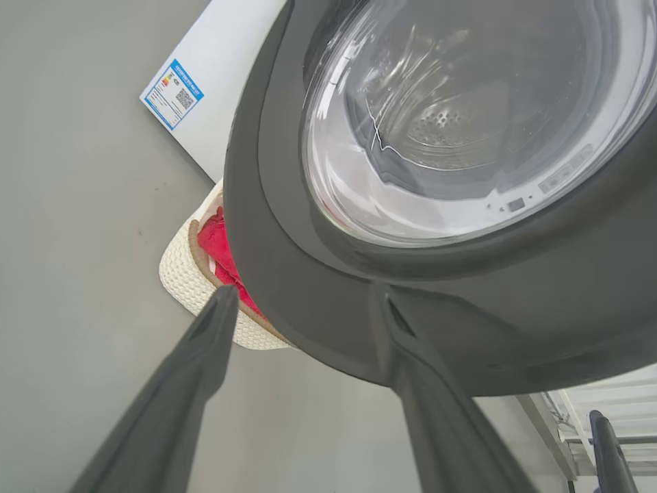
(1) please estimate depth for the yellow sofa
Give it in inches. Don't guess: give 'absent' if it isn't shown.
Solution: absent
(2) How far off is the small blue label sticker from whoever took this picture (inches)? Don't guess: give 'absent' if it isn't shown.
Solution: Approx. 22.1 inches.
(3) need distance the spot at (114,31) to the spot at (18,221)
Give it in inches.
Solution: Approx. 14.7 inches.
